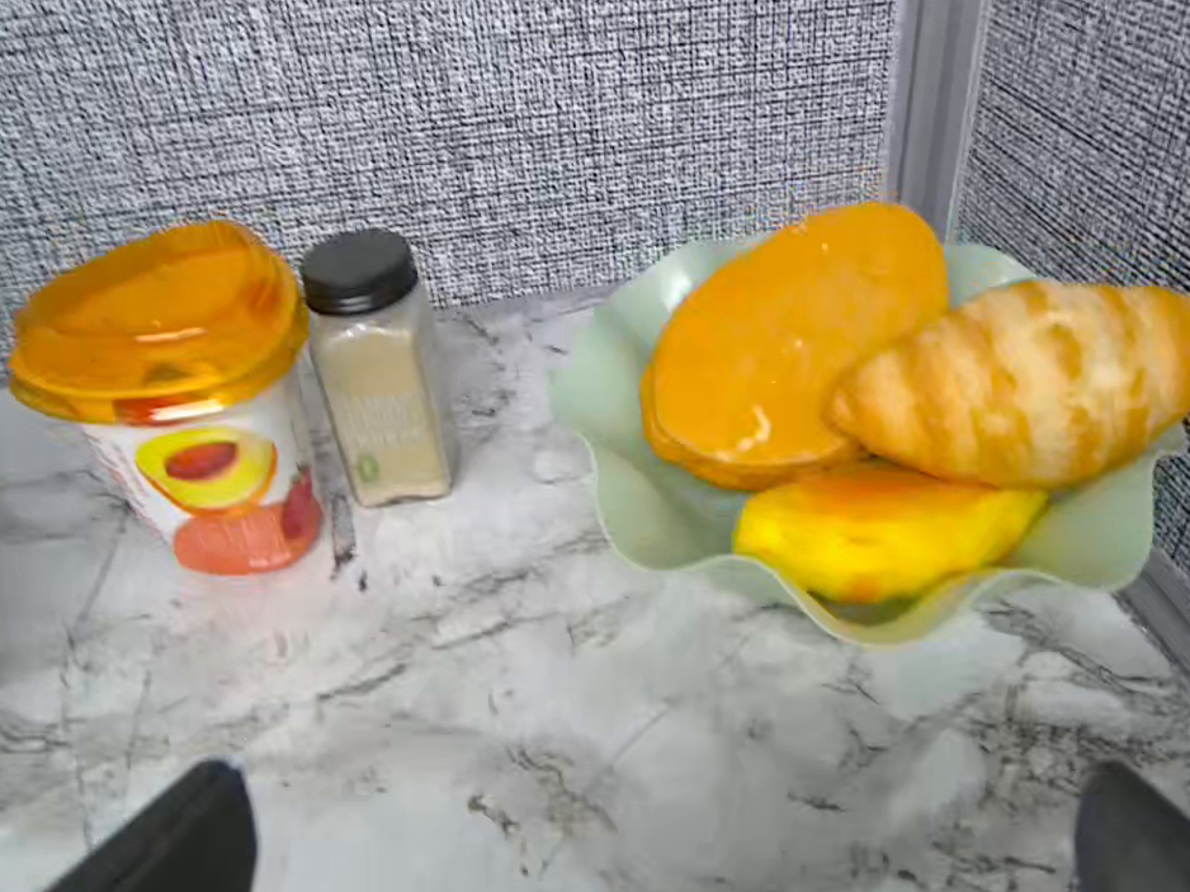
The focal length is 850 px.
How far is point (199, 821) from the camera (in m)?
0.09
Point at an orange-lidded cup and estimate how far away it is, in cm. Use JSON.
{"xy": [178, 400], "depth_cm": 28.5}
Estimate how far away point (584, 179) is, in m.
0.47
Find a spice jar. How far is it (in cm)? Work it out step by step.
Position in the image: (382, 376)
Opposite edges: (351, 232), (401, 502)
Apparent size = √((401 − 351)² + (502 − 232)²) = 275 px
Actual size ≈ 11.1 cm
Distance from the camera = focal length × actual size ÷ apparent size = 850 × 11.1 ÷ 275 = 34.3 cm
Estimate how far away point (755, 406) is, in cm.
33.5
